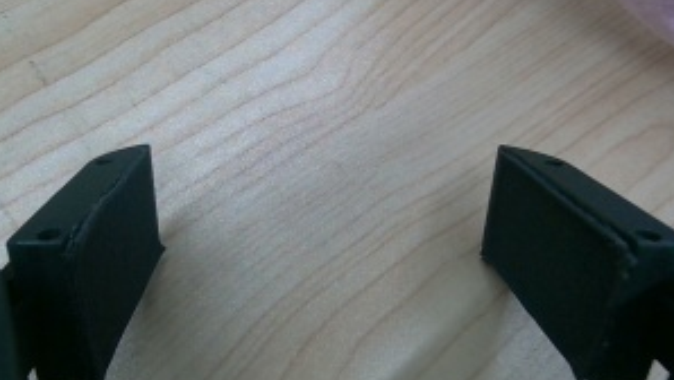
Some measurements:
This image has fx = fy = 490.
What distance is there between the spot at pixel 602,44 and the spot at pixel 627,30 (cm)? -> About 1.0 centimetres apart.
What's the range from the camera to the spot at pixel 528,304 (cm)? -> Somewhere near 8.7 centimetres.
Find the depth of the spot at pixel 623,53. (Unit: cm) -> The depth is 14.0 centimetres.
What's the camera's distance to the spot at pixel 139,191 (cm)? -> Depth: 8.2 centimetres.
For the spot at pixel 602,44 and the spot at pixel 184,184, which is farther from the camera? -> The farther one is the spot at pixel 602,44.
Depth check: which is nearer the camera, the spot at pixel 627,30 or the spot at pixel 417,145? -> The spot at pixel 417,145.
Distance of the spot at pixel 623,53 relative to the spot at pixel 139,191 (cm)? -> Just about 13.1 centimetres.
